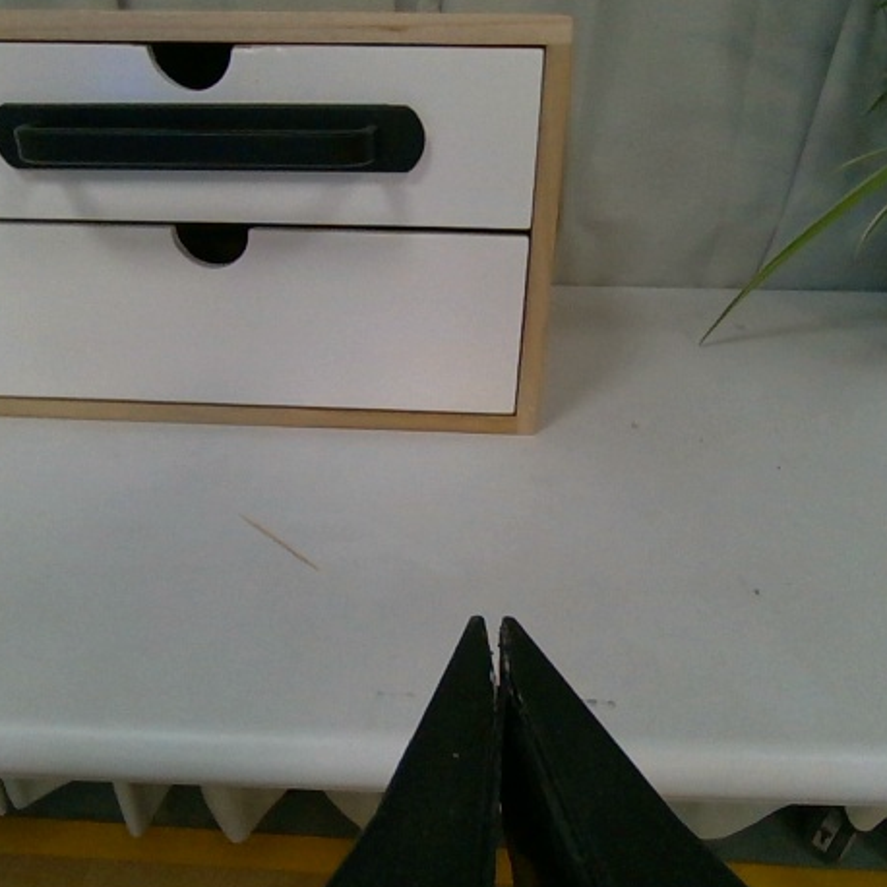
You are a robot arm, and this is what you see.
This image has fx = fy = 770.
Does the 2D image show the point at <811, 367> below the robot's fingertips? no
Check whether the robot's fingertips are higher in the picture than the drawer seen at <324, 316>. no
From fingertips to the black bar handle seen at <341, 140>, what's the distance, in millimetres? 285mm
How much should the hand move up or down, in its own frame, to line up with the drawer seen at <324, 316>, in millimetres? 68mm down
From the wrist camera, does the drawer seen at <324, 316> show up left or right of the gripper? left
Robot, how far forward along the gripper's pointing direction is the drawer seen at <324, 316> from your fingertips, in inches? 12in
